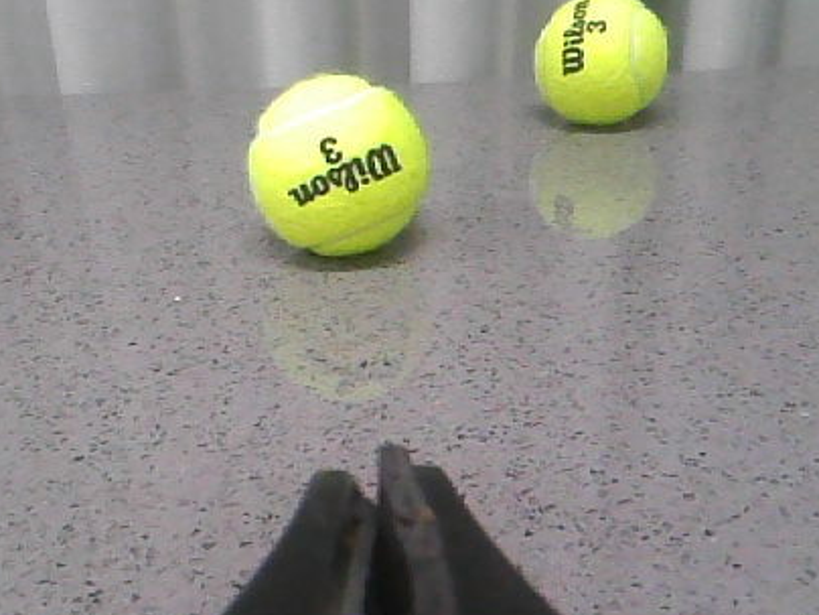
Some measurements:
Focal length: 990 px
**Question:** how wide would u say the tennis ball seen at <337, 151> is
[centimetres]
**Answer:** Around 6.7 cm

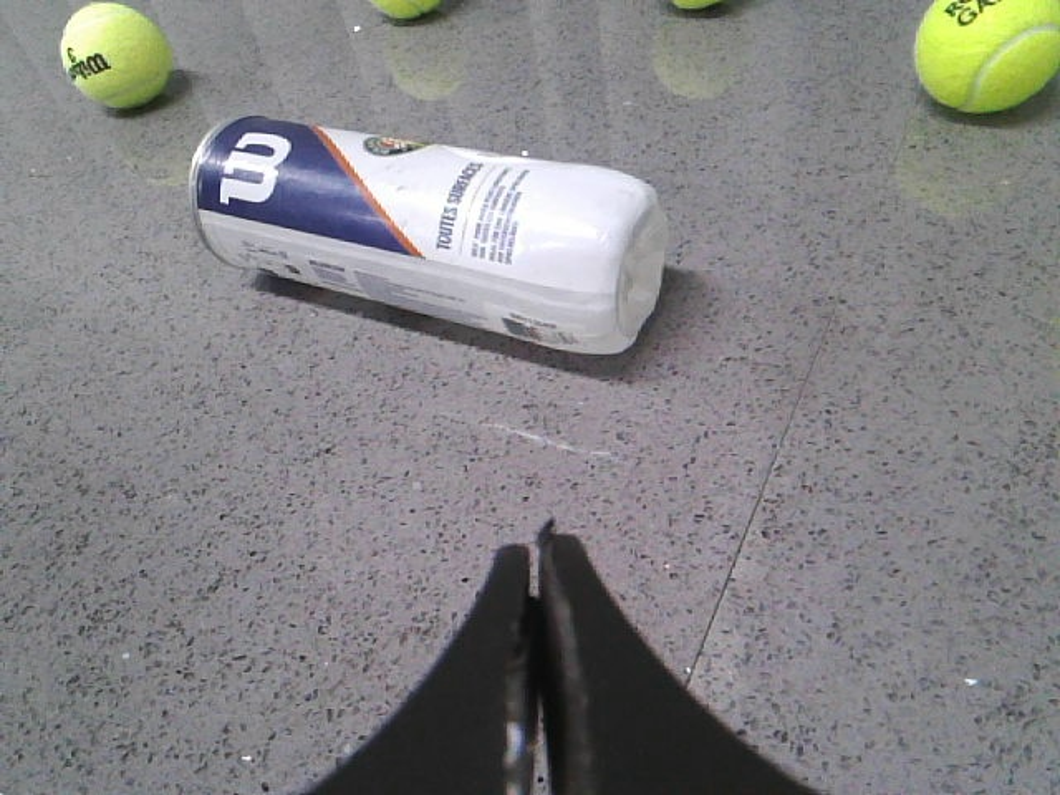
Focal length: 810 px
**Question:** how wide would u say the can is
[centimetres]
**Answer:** Around 7.0 cm

